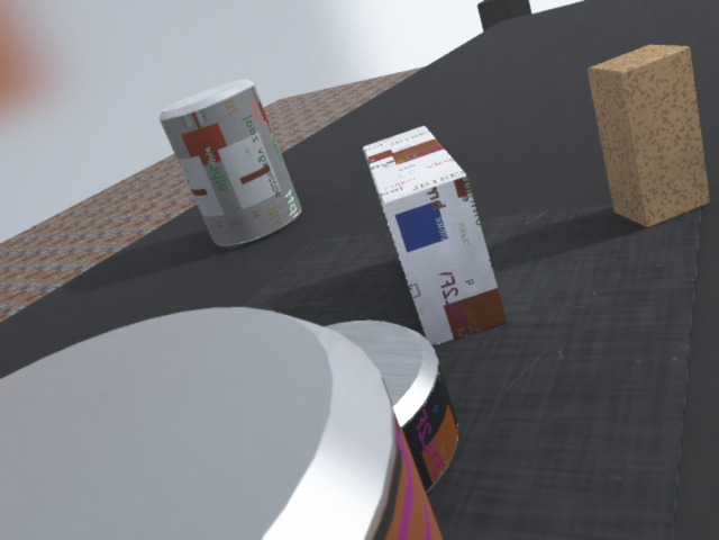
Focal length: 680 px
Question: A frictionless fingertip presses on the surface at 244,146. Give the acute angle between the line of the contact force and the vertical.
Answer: 90°.

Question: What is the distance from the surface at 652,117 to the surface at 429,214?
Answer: 12.1 cm.

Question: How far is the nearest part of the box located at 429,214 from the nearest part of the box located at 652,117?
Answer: 7.9 cm.

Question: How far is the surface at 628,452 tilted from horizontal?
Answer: 0°.

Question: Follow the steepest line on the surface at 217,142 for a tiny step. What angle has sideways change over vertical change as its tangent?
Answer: 0°.

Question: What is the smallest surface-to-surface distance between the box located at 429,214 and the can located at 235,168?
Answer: 15.0 cm.

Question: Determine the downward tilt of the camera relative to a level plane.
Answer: 22°.

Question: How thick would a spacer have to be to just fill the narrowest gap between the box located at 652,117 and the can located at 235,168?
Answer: 24.7 cm.

